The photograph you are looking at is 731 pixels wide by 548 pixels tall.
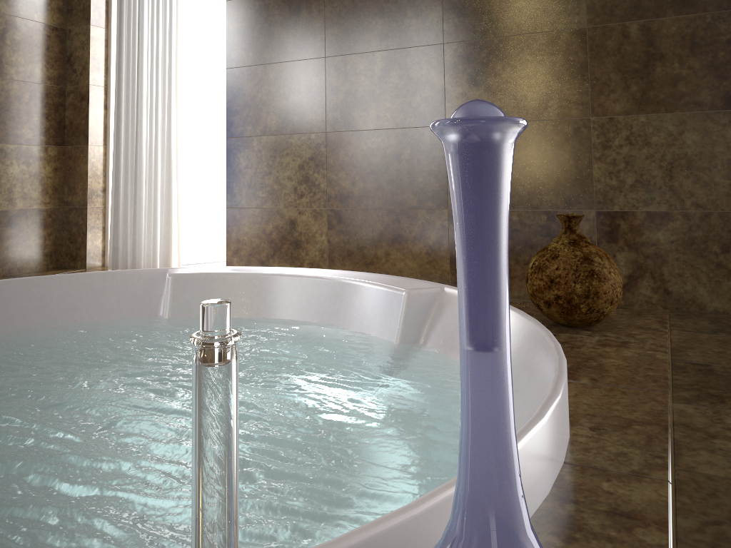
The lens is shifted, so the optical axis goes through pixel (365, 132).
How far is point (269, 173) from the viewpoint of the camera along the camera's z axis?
302 cm

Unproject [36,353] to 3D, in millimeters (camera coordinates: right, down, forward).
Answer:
(-803, 540, 1504)

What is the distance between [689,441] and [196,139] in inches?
132

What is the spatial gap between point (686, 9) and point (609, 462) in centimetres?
192

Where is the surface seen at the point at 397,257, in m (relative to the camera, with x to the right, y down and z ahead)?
(0.14, 0.55, 2.70)

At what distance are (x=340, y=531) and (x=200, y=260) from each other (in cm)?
351

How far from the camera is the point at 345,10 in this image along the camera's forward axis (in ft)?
9.49

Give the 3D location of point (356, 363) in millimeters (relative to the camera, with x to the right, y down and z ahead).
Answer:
(-20, 525, 1401)

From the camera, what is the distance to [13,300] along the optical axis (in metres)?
1.82

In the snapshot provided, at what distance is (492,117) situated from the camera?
1.04ft

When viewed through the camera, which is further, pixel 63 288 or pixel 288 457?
pixel 63 288

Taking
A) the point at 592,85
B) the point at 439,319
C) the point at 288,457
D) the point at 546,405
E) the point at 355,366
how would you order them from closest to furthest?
the point at 546,405 → the point at 288,457 → the point at 355,366 → the point at 439,319 → the point at 592,85

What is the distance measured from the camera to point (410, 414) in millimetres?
1083

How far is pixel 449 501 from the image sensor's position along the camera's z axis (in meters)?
0.56

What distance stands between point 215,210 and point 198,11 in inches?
51.5

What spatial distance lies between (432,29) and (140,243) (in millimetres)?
1920

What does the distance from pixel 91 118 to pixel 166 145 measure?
686mm

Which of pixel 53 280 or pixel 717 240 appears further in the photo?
pixel 717 240

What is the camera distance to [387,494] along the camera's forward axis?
0.80 metres

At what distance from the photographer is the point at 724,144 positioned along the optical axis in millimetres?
2185

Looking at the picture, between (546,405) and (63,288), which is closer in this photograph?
(546,405)

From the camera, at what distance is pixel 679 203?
7.34 feet

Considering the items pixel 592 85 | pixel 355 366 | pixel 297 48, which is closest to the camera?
pixel 355 366
